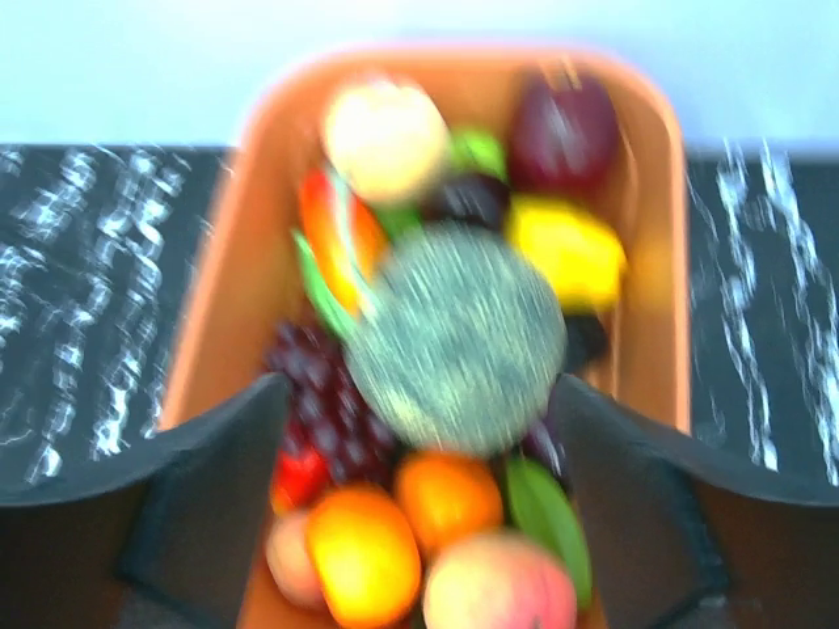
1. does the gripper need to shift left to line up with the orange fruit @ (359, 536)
yes
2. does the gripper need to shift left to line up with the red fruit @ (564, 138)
no
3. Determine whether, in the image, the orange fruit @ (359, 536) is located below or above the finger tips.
below
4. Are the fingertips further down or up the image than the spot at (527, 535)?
up
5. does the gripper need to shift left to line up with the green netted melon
no
